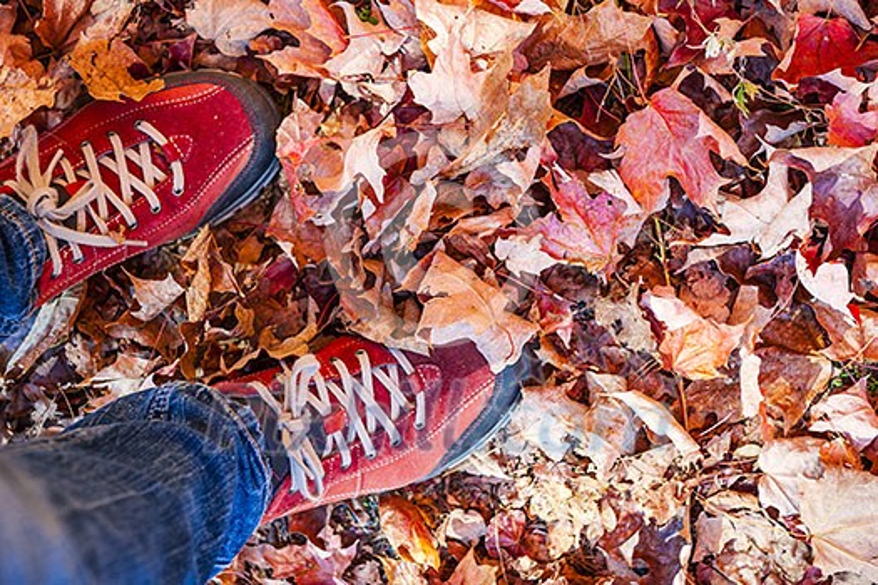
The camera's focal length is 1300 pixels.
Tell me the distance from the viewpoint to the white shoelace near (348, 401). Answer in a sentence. The camera sees the white shoelace near (348, 401) at a depth of 97.6cm.
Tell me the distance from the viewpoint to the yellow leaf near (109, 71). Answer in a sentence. The camera sees the yellow leaf near (109, 71) at a depth of 98.1cm.
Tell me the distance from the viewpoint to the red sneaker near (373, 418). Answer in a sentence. The camera sees the red sneaker near (373, 418) at a depth of 98.4cm.
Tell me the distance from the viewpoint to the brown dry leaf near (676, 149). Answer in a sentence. The camera sees the brown dry leaf near (676, 149) at a depth of 88.7cm.
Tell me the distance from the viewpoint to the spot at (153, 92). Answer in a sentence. The camera sees the spot at (153, 92) at a depth of 98.9cm.
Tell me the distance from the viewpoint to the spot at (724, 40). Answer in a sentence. The camera sees the spot at (724, 40) at a depth of 88.0cm.
